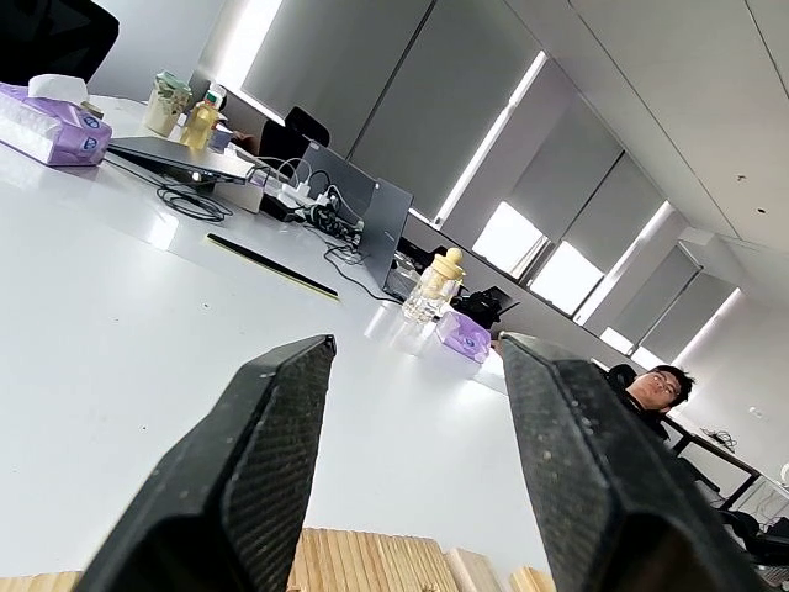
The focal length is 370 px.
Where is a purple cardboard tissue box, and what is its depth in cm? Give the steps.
Location: (51, 130)
Opposite edges: (38, 160), (58, 101)
Span in pixels = √((58 − 38)² + (160 − 101)²) = 62 px
Actual span ≈ 7.9 cm
Depth = focal length × actual span / span in pixels = 370 × 7.9 / 62 = 47.1 cm
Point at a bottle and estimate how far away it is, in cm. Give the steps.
Location: (439, 283)
Opposite edges: (416, 320), (459, 249)
Span in pixels = √((459 − 416)² + (320 − 249)²) = 83 px
Actual span ≈ 18.1 cm
Depth = focal length × actual span / span in pixels = 370 × 18.1 / 83 = 80.7 cm
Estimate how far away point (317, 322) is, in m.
0.514
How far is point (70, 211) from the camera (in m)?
0.391
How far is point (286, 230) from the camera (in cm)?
89.4
